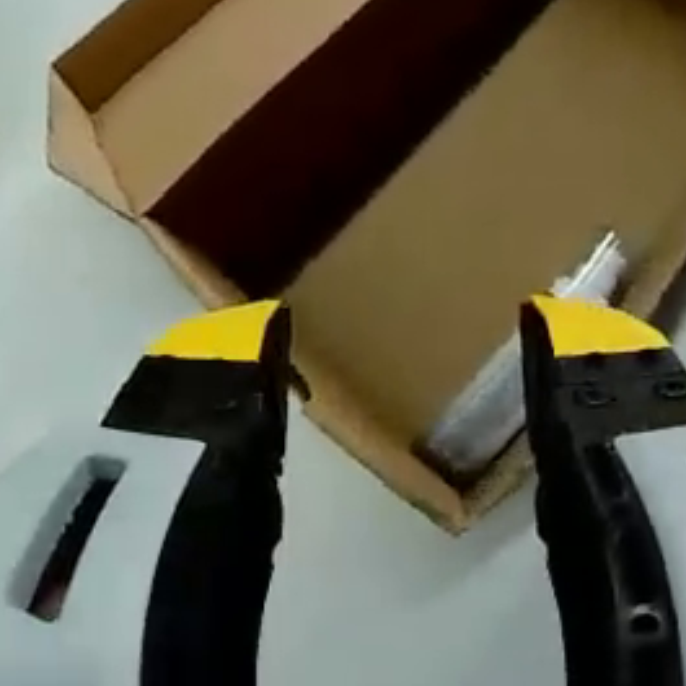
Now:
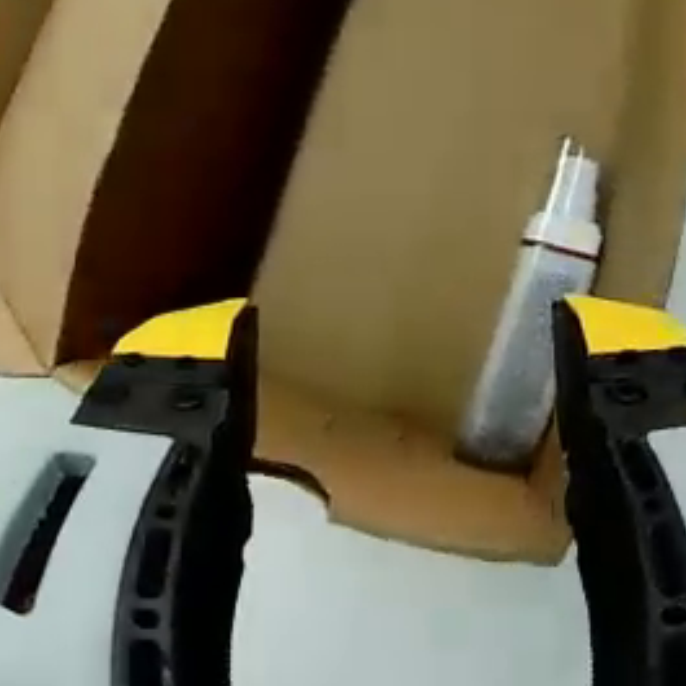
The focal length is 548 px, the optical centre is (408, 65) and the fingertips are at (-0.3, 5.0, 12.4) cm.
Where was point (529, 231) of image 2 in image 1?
[553, 289]
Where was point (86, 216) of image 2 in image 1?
[205, 151]
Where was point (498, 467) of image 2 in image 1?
[446, 472]
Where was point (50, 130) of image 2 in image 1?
[194, 80]
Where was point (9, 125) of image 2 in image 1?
[159, 62]
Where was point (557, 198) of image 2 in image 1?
[586, 272]
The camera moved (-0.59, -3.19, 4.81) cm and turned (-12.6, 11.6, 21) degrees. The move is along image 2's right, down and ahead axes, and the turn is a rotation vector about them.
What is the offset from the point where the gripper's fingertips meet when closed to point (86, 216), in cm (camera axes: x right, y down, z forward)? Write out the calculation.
Match in image 1: (205, 151)
Lens distortion: too large to triangulate
Depth by eye ≈ 13.3 cm
Right of the camera ≈ -9.2 cm
Down from the camera ≈ 4.3 cm
Offset = (right, down, depth) − fingertips = (-9.2, 4.3, 13.3) − (-0.3, 5.0, 12.4) = (-8.9, -0.7, 0.9) cm
Between the fingers? no
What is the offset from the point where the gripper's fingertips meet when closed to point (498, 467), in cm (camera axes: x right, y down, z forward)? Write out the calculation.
Match in image 1: (446, 472)
Lens distortion: too large to triangulate
Depth by eye ≈ 15.1 cm
Right of the camera ≈ 3.1 cm
Down from the camera ≈ 14.0 cm
Offset = (right, down, depth) − fingertips = (3.1, 14.0, 15.1) − (-0.3, 5.0, 12.4) = (3.4, 9.0, 2.7) cm
Between the fingers? no
